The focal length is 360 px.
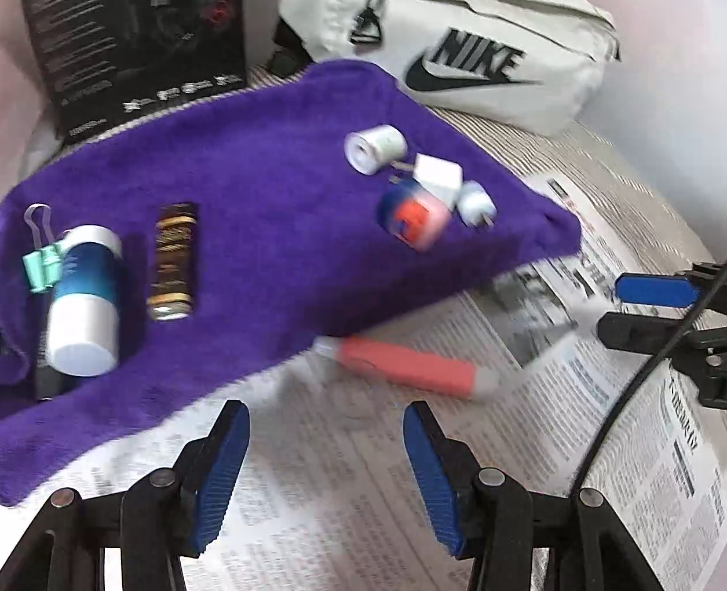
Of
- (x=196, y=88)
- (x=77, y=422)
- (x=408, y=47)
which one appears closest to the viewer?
(x=77, y=422)

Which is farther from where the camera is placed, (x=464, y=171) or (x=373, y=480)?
(x=464, y=171)

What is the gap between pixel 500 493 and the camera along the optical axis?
68mm

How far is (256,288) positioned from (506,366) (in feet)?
0.451

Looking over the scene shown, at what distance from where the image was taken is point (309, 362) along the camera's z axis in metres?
0.164

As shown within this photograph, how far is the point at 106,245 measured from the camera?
0.495 ft

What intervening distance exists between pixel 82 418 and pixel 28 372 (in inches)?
2.30

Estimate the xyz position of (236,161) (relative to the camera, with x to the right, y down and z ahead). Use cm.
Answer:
(-9.0, -9.9, 23.6)

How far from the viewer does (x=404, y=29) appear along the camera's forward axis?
258 mm

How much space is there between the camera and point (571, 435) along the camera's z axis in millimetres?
154

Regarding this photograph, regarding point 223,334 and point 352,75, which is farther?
point 352,75

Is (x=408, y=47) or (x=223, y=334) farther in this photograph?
(x=408, y=47)

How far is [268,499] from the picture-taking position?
4.95 inches

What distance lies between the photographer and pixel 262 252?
0.627 feet

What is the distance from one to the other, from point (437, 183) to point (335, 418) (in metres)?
0.147

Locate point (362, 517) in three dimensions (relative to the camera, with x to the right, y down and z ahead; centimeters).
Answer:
(0.2, 9.1, 12.6)

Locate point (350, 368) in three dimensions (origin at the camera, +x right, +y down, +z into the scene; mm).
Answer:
(-6, 34, 164)

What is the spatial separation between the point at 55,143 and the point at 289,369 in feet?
1.144

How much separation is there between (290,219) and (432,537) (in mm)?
185

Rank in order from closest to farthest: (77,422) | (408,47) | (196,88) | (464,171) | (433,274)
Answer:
(77,422) < (433,274) < (464,171) < (408,47) < (196,88)

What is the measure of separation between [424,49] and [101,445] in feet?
1.252

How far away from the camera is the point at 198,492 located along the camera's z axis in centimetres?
6.5

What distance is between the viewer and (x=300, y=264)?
189 millimetres
